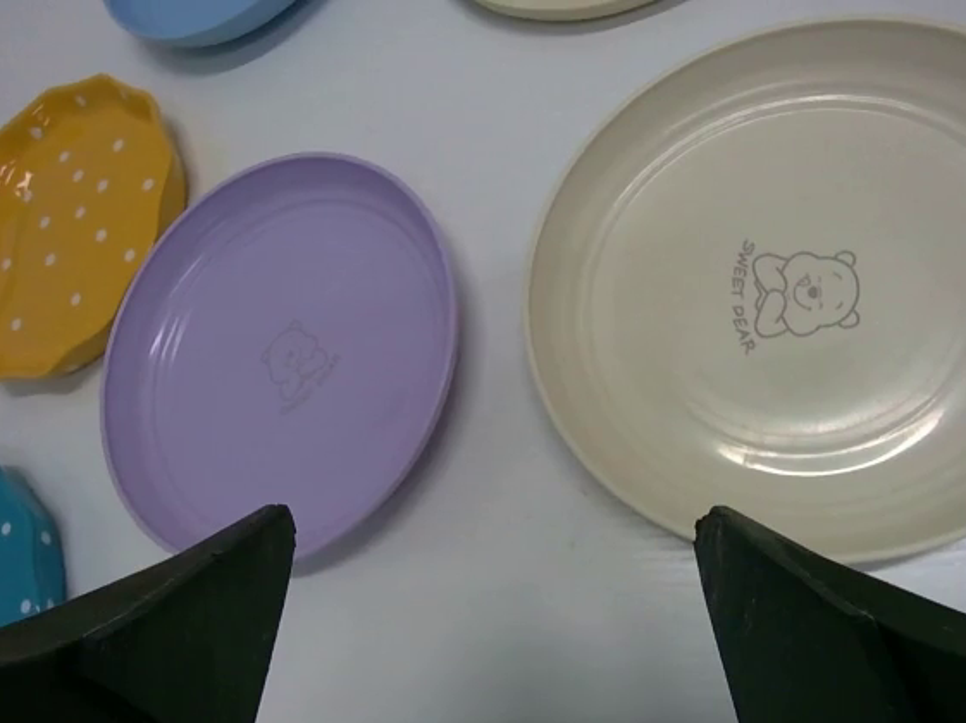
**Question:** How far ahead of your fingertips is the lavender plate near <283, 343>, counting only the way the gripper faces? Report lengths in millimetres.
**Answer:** Around 164mm.

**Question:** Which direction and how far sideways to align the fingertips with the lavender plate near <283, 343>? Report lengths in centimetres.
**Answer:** Left by 10.3cm.

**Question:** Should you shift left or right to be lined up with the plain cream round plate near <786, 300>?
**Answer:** Right.

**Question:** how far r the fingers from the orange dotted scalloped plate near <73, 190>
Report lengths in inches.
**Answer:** Around 16.1in.

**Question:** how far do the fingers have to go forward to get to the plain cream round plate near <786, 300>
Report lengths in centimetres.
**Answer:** Around 11.5cm.

